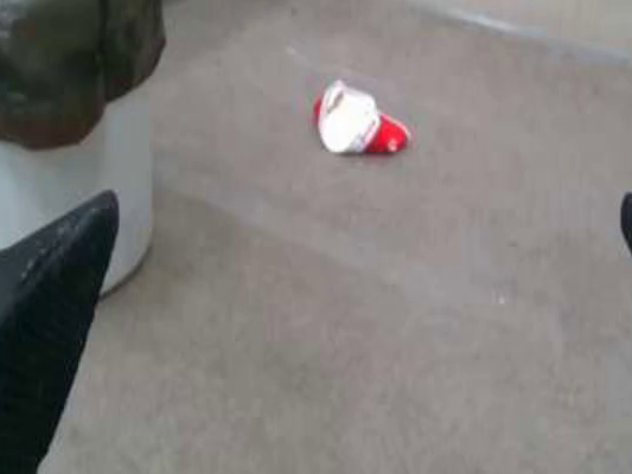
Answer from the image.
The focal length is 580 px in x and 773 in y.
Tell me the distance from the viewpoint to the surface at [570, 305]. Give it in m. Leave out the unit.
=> 0.706
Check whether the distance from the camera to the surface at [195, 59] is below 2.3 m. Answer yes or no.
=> Yes.
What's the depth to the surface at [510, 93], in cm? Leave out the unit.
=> 113.5
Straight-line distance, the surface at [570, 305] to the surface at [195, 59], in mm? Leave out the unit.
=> 759
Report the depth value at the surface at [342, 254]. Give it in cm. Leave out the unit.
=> 74.2
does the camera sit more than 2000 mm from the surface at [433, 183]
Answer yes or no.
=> No.
